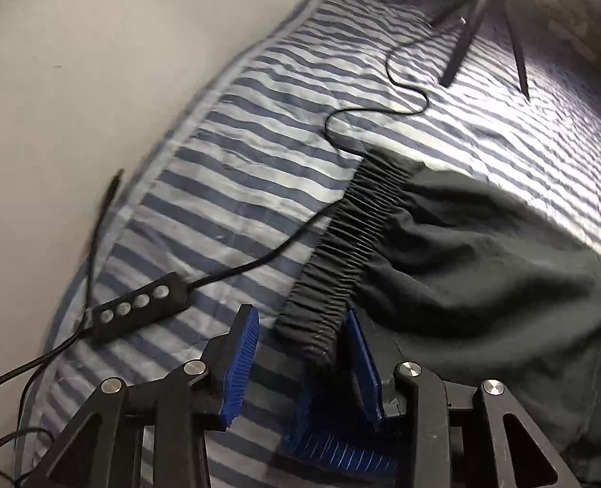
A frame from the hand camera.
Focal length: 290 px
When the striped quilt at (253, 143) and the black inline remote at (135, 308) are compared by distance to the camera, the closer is the black inline remote.
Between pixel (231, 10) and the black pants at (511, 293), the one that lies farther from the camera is pixel (231, 10).
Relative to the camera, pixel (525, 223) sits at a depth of 16 cm.
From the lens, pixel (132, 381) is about 14 cm away.
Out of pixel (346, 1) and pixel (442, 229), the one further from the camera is pixel (346, 1).
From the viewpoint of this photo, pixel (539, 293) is 13 cm away.
